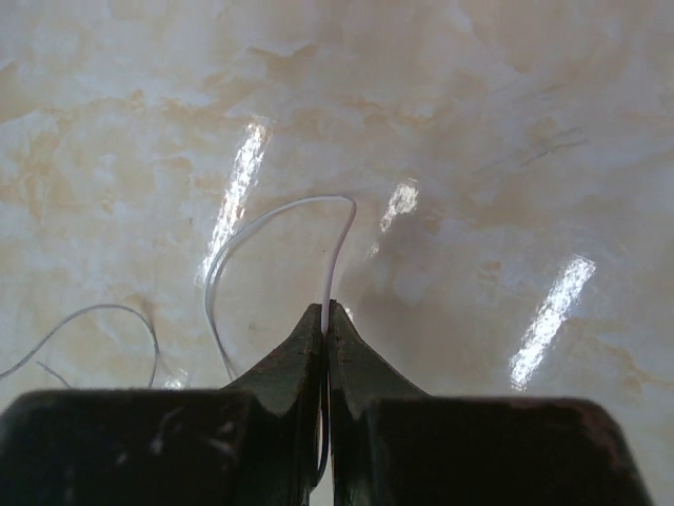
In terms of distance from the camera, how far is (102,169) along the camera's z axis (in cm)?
19.1

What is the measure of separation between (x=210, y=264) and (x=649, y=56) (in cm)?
17.9

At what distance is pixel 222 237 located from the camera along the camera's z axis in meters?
0.181

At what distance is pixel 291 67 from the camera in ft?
0.530

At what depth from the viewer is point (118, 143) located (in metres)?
0.187

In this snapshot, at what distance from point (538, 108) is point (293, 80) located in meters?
0.091

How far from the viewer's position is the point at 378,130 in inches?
6.18

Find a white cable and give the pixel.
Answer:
(345,229)

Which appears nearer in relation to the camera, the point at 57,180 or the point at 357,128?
the point at 357,128

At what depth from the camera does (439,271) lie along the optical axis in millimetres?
159

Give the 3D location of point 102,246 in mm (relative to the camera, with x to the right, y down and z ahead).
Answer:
(-113, -5, 198)

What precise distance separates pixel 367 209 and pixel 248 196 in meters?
0.051

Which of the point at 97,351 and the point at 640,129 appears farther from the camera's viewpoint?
the point at 97,351

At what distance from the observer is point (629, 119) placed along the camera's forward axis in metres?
0.136

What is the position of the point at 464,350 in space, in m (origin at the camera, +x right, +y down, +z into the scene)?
(0.050, 0.037, 0.162)

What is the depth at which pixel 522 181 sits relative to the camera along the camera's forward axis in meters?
0.147

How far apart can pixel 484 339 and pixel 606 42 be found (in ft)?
0.361

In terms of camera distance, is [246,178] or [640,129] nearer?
[640,129]
